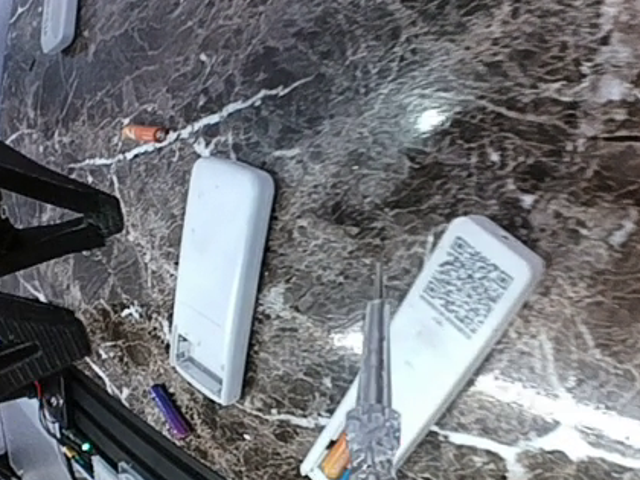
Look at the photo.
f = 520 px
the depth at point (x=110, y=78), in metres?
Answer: 0.369 m
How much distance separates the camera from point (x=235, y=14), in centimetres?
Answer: 27.6 cm
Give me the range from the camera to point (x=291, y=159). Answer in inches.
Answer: 10.0 in
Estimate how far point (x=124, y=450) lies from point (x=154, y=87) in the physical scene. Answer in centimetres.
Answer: 28.9 cm
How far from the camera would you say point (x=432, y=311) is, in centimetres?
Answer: 18.5 cm
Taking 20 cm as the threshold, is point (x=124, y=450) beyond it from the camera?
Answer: yes
